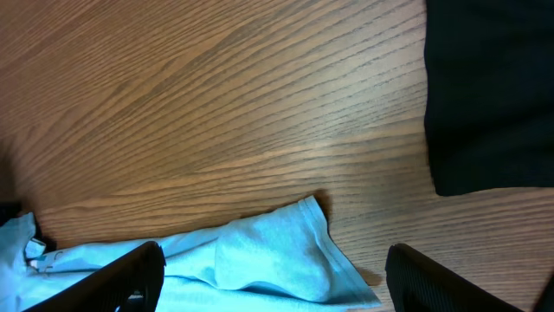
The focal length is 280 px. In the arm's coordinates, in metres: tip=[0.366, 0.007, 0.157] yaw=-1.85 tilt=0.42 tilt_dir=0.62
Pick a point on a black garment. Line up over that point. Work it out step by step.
Black garment: at (489, 44)
Where the gripper would land: (337, 165)
Offset right in the picture: about 0.102 m
Offset up in the picture: about 0.095 m
Picture right, in the arm's axes = (cos(yaw), sin(yaw)) = (cos(-1.85), sin(-1.85)) = (-0.276, -0.961)
Picture up, in the arm's axes = (-sin(yaw), cos(yaw)) = (0.961, -0.276)
Move = offset right * picture right + offset up * picture up = 0.102 * (-0.276, -0.961) + 0.095 * (0.961, -0.276) = (0.063, -0.124) m
Target = tip + move = (0.366, 0.007) + (0.063, -0.124) = (0.429, -0.117) m
Distance to move = sqrt(0.063^2 + (-0.124)^2) = 0.139 m
Lined up before the move (within 0.02 m)? 0.139 >= 0.02, so no
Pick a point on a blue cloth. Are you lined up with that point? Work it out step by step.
Blue cloth: at (264, 263)
Where the gripper would land: (337, 165)
Offset right in the picture: about -0.058 m
Offset up in the picture: about -0.089 m
Picture right, in the arm's axes = (cos(yaw), sin(yaw)) = (cos(-1.85), sin(-1.85)) = (-0.276, -0.961)
Picture up, in the arm's axes = (-sin(yaw), cos(yaw)) = (0.961, -0.276)
Move = offset right * picture right + offset up * picture up = -0.058 * (-0.276, -0.961) + (-0.089) * (0.961, -0.276) = (-0.070, 0.080) m
Target = tip + move = (0.366, 0.007) + (-0.070, 0.080) = (0.296, 0.087) m
Distance to move = sqrt((-0.070)^2 + 0.080^2) = 0.106 m
Lined up (within 0.02 m)? 0.106 >= 0.02, so no
